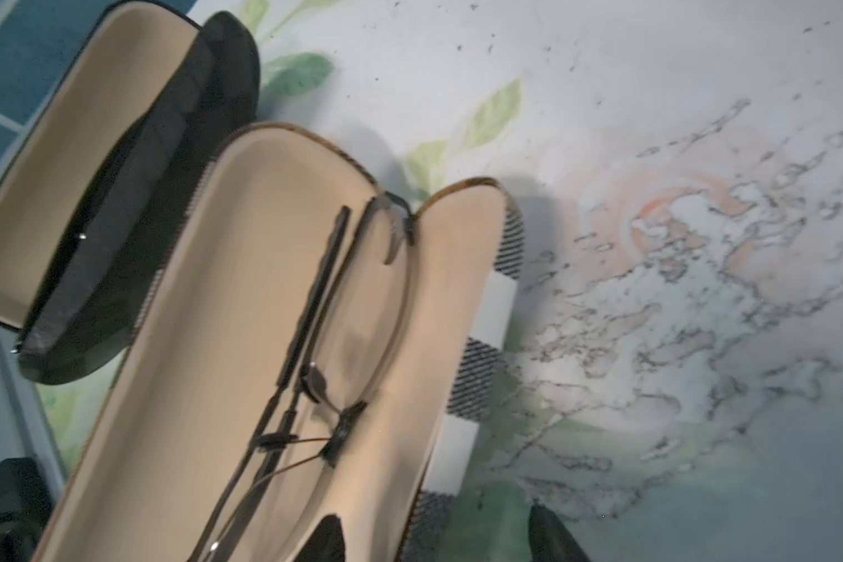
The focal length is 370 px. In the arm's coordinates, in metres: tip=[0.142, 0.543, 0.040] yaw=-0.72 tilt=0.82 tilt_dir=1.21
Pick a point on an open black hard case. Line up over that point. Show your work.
Open black hard case: pixel (175, 141)
Going straight down, the gripper lands at: (462, 505)
Error right in the picture ≈ -0.090 m
Error up in the picture ≈ 0.113 m
Picture right, in the arm's axes = (cos(yaw), sin(yaw)) = (cos(-0.72), sin(-0.72)) = (0.752, -0.659)
Picture up, in the arm's axes = (-sin(yaw), cos(yaw)) = (0.659, 0.752)
Move = error right · picture right + error up · picture up = -0.090 · (0.752, -0.659) + 0.113 · (0.659, 0.752) = (0.007, 0.144) m
Goal = tip + move = (0.142, 0.543) + (0.007, 0.144) = (0.149, 0.687) m
Distance to move = √(0.007² + 0.144²) = 0.144 m
Lined up already (within 0.02 m)? 0.144 ≥ 0.02, so no
